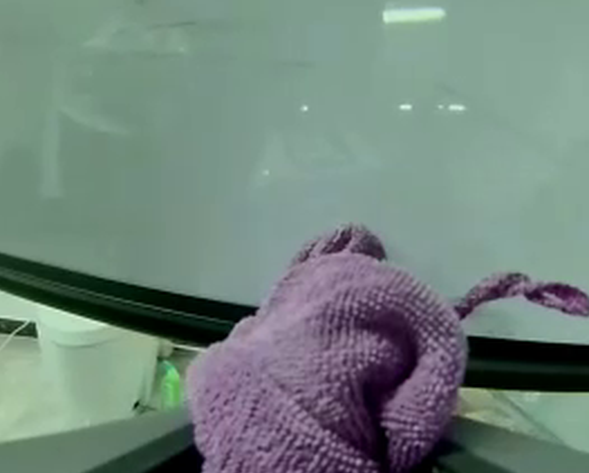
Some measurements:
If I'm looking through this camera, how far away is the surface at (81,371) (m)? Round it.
The z-distance from the camera to the surface at (81,371) is 0.88 m.
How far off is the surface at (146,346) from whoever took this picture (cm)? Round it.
The estimated depth of the surface at (146,346) from the camera is 115 cm.
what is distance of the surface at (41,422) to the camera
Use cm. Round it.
The estimated depth of the surface at (41,422) from the camera is 96 cm.
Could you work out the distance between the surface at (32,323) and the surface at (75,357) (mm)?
The distance of the surface at (32,323) from the surface at (75,357) is about 733 mm.
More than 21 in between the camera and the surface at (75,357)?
Yes
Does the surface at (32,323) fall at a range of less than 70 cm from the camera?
No
